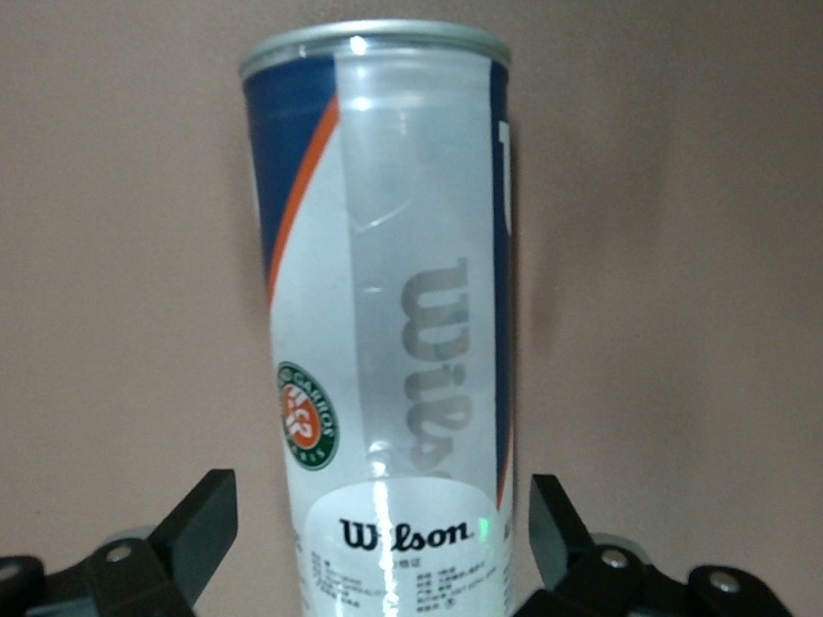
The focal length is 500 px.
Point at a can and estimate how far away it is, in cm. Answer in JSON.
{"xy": [386, 321], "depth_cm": 12.1}
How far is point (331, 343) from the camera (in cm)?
12.5
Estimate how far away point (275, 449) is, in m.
0.21
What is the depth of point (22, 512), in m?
0.23
